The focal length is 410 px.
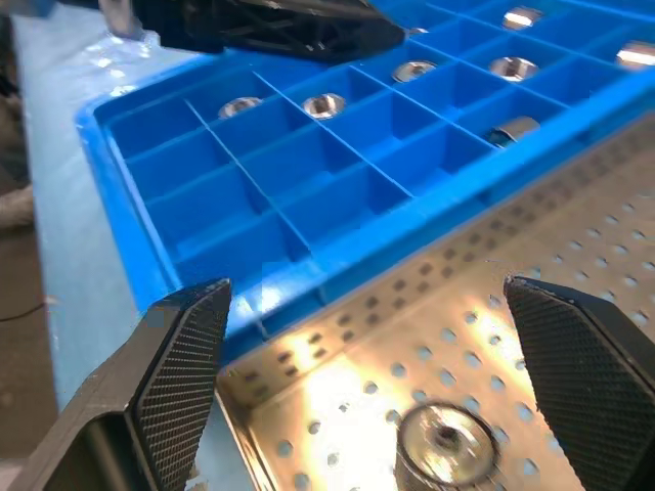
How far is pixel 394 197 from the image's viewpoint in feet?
0.705

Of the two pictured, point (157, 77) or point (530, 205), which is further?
point (157, 77)

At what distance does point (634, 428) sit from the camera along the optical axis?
0.199 feet

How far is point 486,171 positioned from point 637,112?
0.104m

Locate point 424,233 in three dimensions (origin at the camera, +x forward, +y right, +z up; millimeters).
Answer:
(173, 44, 4)

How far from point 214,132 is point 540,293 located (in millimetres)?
230

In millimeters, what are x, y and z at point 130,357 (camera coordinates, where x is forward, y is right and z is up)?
(64, -30, -18)

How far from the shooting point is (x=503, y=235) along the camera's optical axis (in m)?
0.209

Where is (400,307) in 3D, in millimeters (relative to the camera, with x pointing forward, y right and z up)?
(197, 39, -31)

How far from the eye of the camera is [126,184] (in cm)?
21.2

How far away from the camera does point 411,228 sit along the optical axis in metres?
0.165

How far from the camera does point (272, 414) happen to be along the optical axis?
0.587ft

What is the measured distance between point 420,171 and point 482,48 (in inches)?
4.45

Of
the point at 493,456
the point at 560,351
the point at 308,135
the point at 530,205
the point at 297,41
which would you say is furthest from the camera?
the point at 308,135

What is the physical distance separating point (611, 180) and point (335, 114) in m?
0.177

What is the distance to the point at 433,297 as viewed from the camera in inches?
8.11

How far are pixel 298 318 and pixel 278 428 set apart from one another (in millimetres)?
53

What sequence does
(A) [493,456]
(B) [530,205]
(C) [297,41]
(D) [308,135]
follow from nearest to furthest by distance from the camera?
(A) [493,456], (C) [297,41], (B) [530,205], (D) [308,135]

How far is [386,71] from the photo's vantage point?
304 millimetres

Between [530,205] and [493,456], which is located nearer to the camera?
[493,456]

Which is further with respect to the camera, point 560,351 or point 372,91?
point 372,91

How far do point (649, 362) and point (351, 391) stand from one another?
0.441 ft

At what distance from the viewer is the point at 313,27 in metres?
0.160
